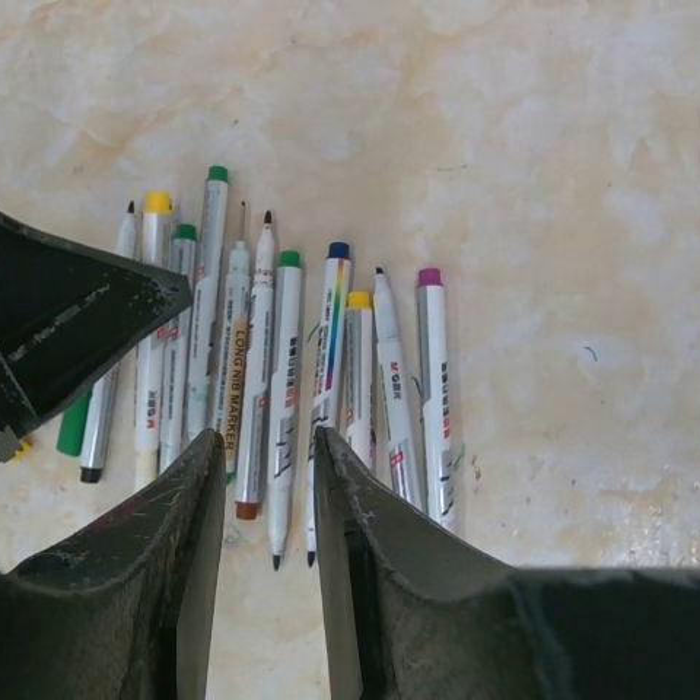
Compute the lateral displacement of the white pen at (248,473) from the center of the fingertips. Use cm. Left by 1.2 centimeters
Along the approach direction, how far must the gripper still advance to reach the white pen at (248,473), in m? 0.053 meters
